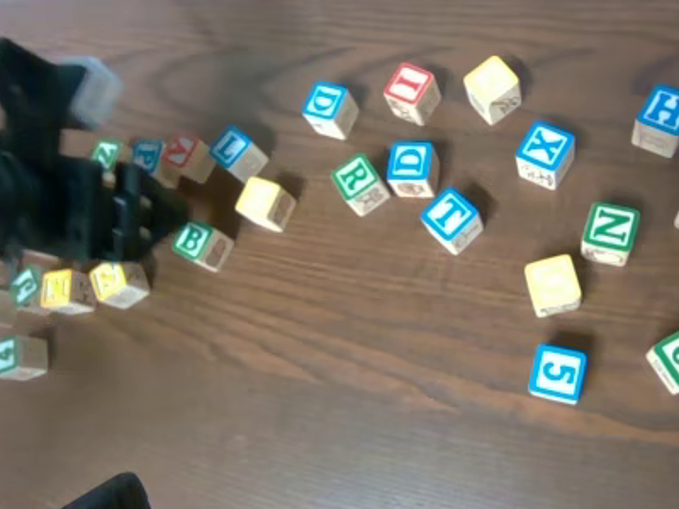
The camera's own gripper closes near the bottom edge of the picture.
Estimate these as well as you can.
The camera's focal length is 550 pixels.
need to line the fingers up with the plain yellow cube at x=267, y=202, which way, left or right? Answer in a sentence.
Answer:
To line up with the plain yellow cube at x=267, y=202, the gripper must shift left.
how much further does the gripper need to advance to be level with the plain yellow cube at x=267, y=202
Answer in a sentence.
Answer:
Moving straight along its axis, the tool tip reaches the level of the plain yellow cube at x=267, y=202 after 34.6 cm.
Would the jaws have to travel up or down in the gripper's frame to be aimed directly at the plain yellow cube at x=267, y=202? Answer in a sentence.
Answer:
For pointing at the plain yellow cube at x=267, y=202, the required vertical shift in the gripper's frame is down.
